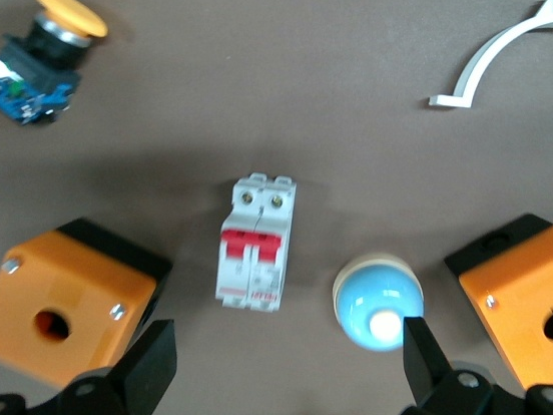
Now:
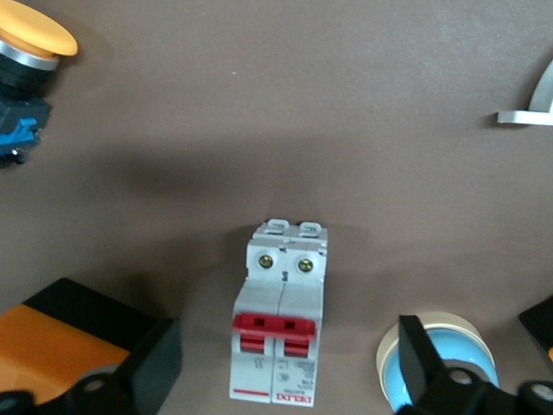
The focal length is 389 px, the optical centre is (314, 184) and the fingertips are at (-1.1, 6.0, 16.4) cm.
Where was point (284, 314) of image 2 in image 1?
[259, 230]
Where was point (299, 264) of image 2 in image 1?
[272, 200]
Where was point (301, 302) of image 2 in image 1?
[272, 224]
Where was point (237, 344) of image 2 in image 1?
[224, 252]
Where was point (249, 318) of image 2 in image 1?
[233, 231]
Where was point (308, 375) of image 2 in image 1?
[275, 279]
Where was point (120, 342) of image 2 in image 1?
[129, 262]
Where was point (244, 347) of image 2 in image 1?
[229, 253]
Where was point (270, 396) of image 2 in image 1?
[247, 293]
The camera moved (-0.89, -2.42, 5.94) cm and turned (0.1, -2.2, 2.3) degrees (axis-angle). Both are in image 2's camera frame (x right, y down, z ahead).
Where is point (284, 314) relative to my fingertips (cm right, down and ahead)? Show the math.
Match in image 1: (259, 230)
Lens distortion: small
Without the rotation = (259, 230) rotated by (-0.1, 2.2, -2.3) degrees = (276, 232)
Shift in y = 232 − 314 = -82 px
Pixels from centre = 232 − 184 = 48 px
Depth = (focal length × move down − pixels from centre × move ahead) ÷ shift = (389 × (-2.42) − 48 × 5.94) ÷ (-82) = (-941.38 − 285.12) ÷ (-82) = -1226.5 ÷ (-82) = 15.0 cm
Right of the camera = (x − centre x) × depth ÷ focal length = (284 − 314) × 15.0 ÷ 389 = -1.2 cm
Down from the camera = (y − centre y) × depth ÷ focal length = (314 − 184) × 15.0 ÷ 389 = 5.0 cm
Offset = (right, down, depth) − fingertips = (-1.2, 5.0, 15.0) − (-1.1, 6.0, 16.4) = (-0.1, -1.0, -1.4) cm
Between the fingers? maybe
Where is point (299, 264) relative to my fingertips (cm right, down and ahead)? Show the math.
Match in image 1: (272, 200)
Lens distortion: small
Without the rotation = (272, 200) rotated by (-0.1, 2.2, -2.3) degrees = (288, 202)
Shift in y = 202 − 264 = -62 px
Pixels from centre = 202 − 184 = 18 px
Depth = (focal length × move down − pixels from centre × move ahead) ÷ shift = (389 × (-2.42) − 18 × 5.94) ÷ (-62) = (-941.38 − 106.92) ÷ (-62) = -1048.3 ÷ (-62) = 16.9 cm
Right of the camera = (x − centre x) × depth ÷ focal length = (299 − 314) × 16.9 ÷ 389 = -0.7 cm
Down from the camera = (y − centre y) × depth ÷ focal length = (264 − 184) × 16.9 ÷ 389 = 3.5 cm
Offset = (right, down, depth) − fingertips = (-0.7, 3.5, 16.9) − (-1.1, 6.0, 16.4) = (0.4, -2.5, 0.5) cm
Between the fingers? no
